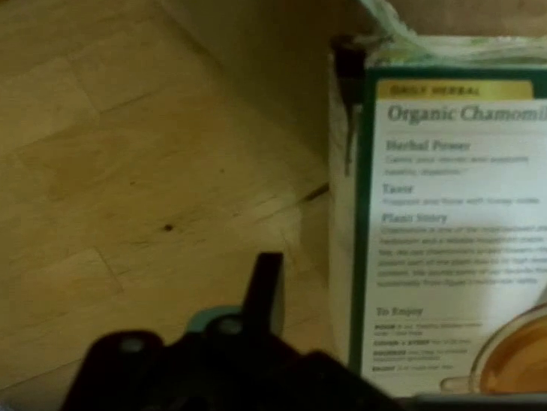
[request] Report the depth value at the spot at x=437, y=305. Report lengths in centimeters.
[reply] 16.2 cm.
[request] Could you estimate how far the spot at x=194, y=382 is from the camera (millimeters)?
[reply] 114 mm.
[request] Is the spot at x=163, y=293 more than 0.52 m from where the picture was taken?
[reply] No.
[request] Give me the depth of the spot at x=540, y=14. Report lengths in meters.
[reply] 0.193 m.
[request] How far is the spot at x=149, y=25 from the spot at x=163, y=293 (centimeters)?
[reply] 10.9 cm.
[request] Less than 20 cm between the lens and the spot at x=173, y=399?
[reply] Yes.
